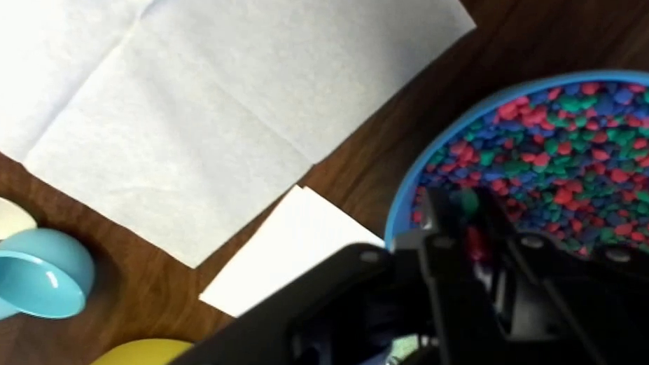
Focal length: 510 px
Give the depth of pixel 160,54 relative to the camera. I'd say 27.0 cm.
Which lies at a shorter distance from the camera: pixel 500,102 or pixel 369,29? Going with pixel 500,102.
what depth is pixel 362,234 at About 32.6 cm.
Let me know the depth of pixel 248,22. It's roughly 25.7 cm from the lens.
